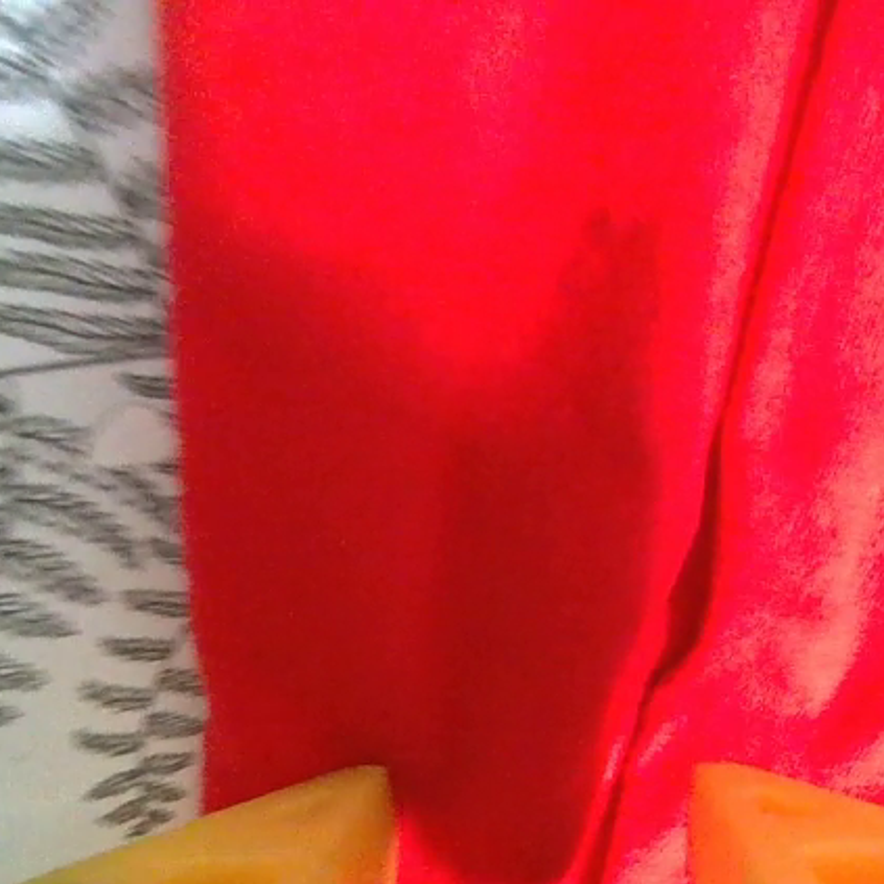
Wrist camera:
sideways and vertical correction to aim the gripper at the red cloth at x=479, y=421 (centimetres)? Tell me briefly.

0.7cm left and 4.2cm up, then it's aligned.

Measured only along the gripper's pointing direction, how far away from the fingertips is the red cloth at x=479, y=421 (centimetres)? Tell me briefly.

1.2cm.

